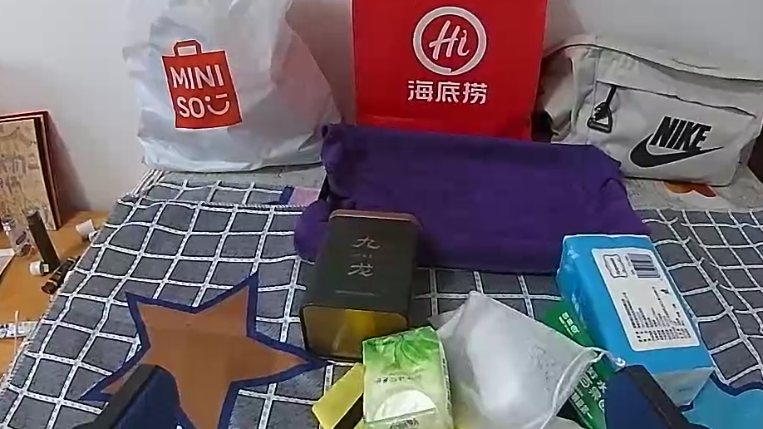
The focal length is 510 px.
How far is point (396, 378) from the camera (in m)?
0.319
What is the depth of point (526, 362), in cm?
29.8
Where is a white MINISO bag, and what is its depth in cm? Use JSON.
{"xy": [233, 90], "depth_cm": 51.3}
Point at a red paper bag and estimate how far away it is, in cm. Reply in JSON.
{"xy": [445, 15], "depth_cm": 54.5}
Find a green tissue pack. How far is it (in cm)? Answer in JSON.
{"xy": [408, 401], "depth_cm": 30.5}
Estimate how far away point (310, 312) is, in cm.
36.4
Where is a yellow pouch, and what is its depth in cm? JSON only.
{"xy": [339, 409], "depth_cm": 33.0}
